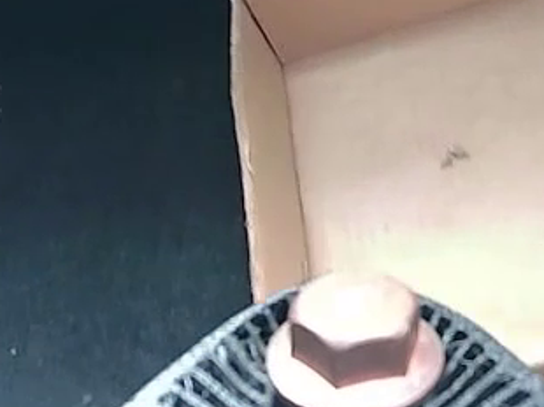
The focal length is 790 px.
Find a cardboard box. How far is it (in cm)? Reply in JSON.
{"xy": [518, 106], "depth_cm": 28.1}
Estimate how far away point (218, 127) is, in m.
0.311
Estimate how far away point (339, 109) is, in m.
0.301
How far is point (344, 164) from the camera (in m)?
0.290
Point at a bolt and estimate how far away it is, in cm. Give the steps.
Pixel: (353, 321)
Opposite edges: (292, 330), (416, 330)
Size in pixels = 416 − 292 = 124 px
True size ≈ 1.6 cm
Distance = focal length × true size / size in pixels = 790 × 1.6 / 124 = 10.2 cm
